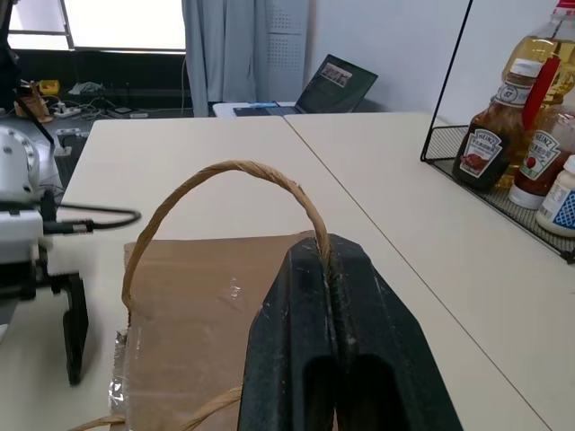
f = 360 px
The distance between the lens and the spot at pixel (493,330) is 32.6 cm.
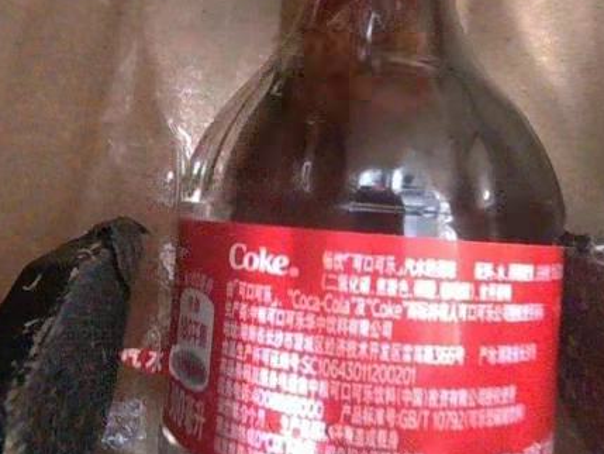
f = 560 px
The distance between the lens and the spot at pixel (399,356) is 6.7 cm.
